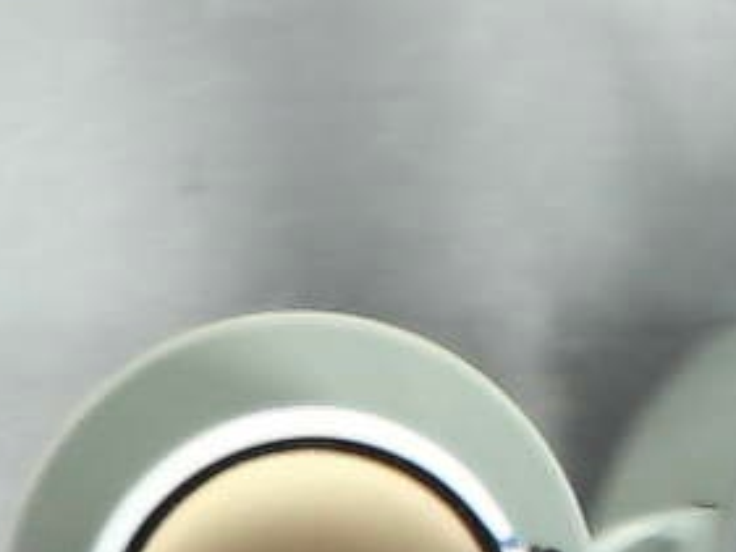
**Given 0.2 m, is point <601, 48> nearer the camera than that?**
No

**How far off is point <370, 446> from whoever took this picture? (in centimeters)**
About 11.3 cm from the camera.

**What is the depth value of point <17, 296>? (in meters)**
0.415 m or so.

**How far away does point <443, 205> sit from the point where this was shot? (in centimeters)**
Maybe 43.0 cm.

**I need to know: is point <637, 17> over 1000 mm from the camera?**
No

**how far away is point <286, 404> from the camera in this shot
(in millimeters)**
Maybe 124 mm.

